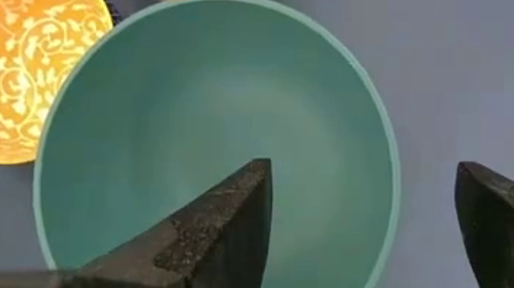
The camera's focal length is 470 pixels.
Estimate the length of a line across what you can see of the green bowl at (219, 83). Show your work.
True span ≈ 15.0 cm
Opposite edges: (62, 87), (393, 240)
Span in the image = sqrt((393 - 62)^2 + (240 - 87)^2) = 365 px
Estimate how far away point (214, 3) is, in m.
0.197
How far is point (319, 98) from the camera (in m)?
0.220
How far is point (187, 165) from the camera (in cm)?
25.0
